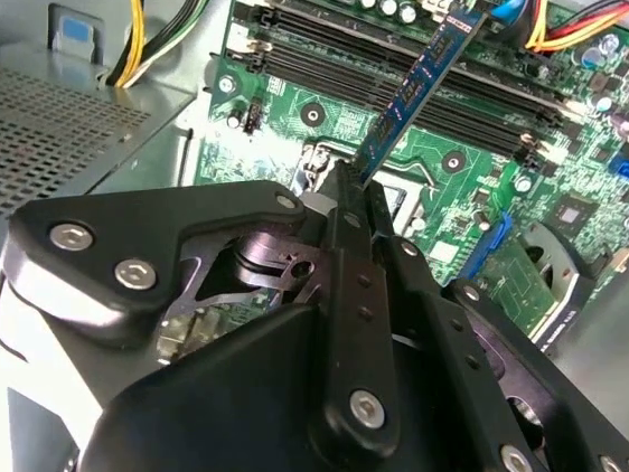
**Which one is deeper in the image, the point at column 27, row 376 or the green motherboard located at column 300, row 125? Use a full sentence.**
Between the point at column 27, row 376 and the green motherboard located at column 300, row 125, the one that lies farther from the camera is the green motherboard located at column 300, row 125.

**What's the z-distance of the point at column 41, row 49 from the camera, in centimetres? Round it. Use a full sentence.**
Seen from the camera, the point at column 41, row 49 lies at a depth of 21 cm.

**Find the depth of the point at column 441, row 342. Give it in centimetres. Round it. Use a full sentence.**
Seen from the camera, the point at column 441, row 342 lies at a depth of 9 cm.

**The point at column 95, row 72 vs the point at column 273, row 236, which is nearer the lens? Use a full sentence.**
Depth-wise, of the point at column 95, row 72 and the point at column 273, row 236, the nearer is the point at column 273, row 236.

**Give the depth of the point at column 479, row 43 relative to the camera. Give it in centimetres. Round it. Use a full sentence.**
From the look of it, the point at column 479, row 43 is 19 cm from the camera.

